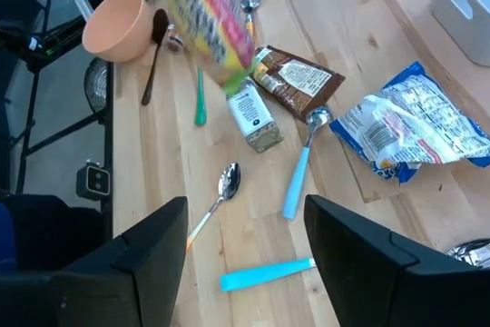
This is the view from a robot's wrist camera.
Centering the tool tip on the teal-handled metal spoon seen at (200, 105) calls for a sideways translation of 4.9 centimeters to the left.
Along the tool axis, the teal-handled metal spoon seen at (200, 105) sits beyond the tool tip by 38.1 centimeters.
